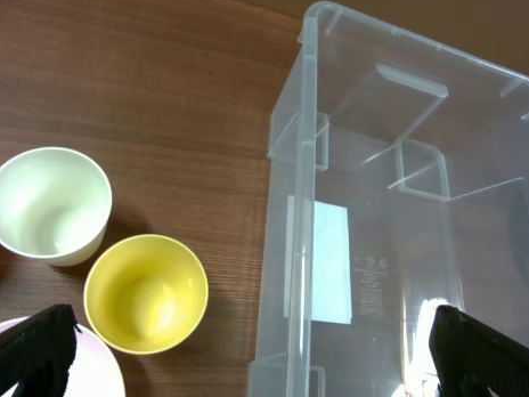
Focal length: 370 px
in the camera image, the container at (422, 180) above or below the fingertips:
above
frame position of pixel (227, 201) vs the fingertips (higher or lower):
higher
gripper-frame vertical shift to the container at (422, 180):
down: 11.6 cm
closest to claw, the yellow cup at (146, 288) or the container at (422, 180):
yellow cup
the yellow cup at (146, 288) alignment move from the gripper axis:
left: 9.1 cm / down: 13.4 cm
